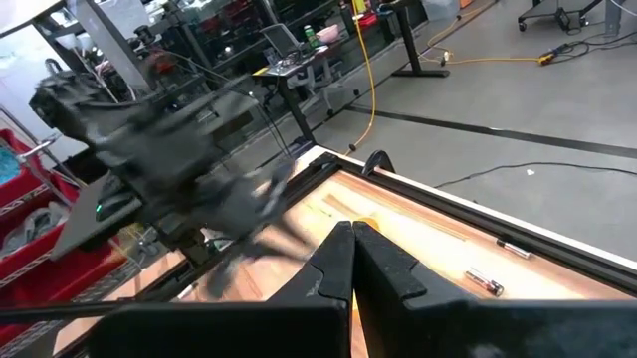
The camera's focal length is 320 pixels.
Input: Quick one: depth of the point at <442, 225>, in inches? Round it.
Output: 20 inches
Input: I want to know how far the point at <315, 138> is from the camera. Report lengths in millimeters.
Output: 3216 millimeters
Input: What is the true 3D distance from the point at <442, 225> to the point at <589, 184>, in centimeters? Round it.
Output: 149 centimeters
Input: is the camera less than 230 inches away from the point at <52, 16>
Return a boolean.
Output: true
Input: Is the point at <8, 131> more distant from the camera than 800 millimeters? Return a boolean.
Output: true
